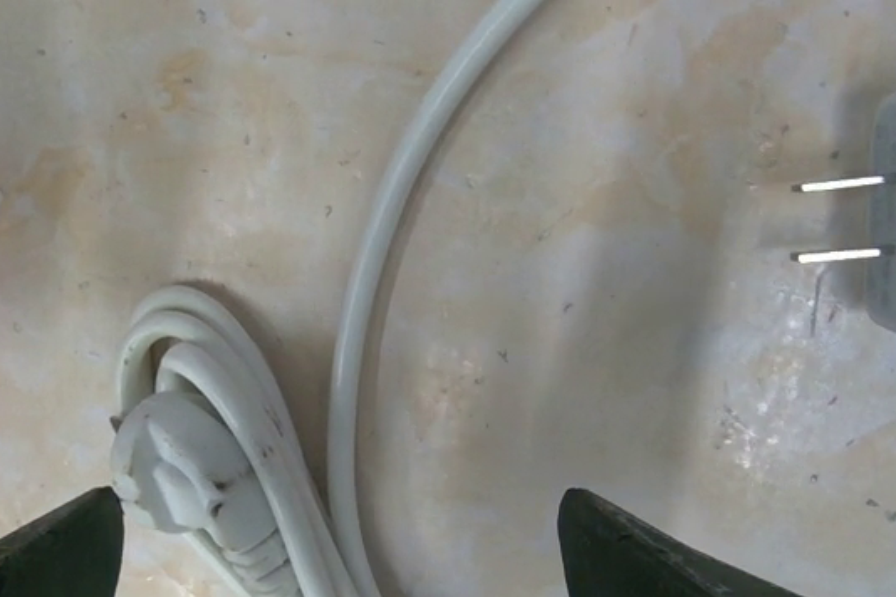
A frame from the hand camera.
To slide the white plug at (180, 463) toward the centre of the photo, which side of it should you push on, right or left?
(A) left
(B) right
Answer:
A
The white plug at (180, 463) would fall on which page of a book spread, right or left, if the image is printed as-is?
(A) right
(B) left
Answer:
B
